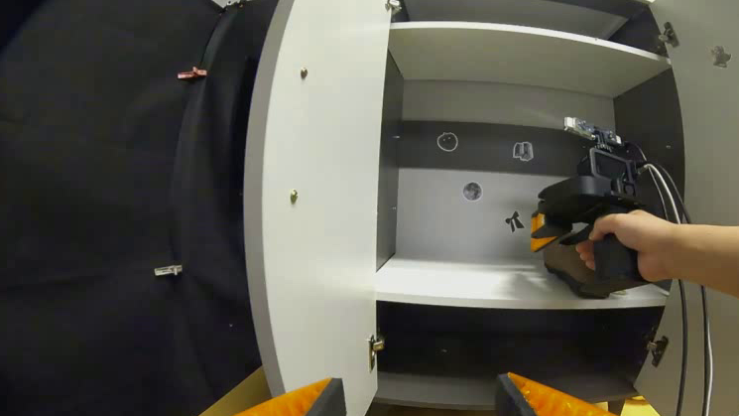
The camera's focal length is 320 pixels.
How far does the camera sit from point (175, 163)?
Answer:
0.872 m
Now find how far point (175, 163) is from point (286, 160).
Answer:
0.895 m
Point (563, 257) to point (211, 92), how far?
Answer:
1.133 m
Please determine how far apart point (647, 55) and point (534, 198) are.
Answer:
0.420 m
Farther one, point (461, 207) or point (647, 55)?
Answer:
point (461, 207)
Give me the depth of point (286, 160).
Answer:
0.199 m
